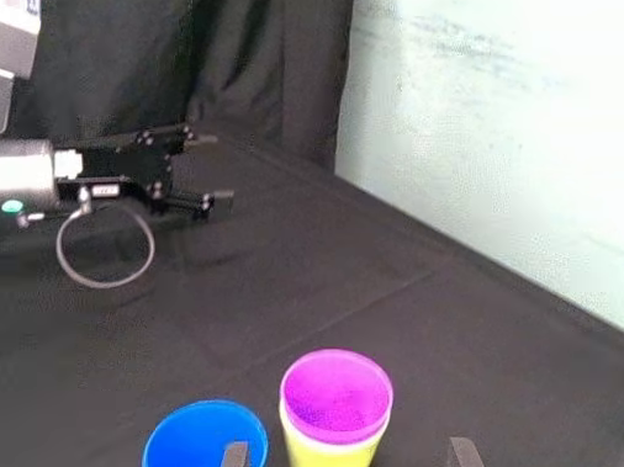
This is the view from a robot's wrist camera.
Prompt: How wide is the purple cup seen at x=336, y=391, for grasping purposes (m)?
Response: around 0.063 metres

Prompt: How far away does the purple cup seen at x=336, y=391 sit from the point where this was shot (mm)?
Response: around 313 millimetres

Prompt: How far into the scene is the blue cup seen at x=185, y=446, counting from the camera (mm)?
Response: around 285 millimetres

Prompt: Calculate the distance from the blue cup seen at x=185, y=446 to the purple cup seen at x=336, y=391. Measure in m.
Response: around 0.098 metres

